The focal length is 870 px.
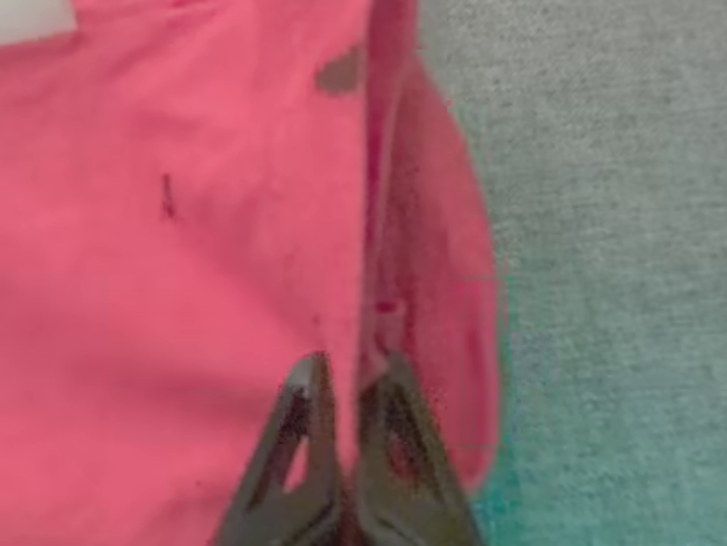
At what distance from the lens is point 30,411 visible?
0.13 m

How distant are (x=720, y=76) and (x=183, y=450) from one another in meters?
0.11

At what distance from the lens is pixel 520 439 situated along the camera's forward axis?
0.13 metres

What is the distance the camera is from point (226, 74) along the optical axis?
0.14 metres

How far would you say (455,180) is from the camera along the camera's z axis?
0.13 metres

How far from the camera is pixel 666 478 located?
12.4 centimetres

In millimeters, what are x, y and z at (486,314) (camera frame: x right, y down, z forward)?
(17, 6, 123)

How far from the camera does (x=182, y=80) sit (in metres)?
0.14

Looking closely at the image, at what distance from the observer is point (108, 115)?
140 mm

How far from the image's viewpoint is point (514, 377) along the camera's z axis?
133mm

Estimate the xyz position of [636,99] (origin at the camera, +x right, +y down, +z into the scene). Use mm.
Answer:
(47, -30, 151)

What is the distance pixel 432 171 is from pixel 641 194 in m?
0.04

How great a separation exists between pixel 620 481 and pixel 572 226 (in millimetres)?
41

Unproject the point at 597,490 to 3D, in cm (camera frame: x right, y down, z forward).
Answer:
(3.3, 3.0, 12.5)

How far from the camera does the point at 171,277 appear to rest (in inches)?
5.03

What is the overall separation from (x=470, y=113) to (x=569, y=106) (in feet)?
0.06
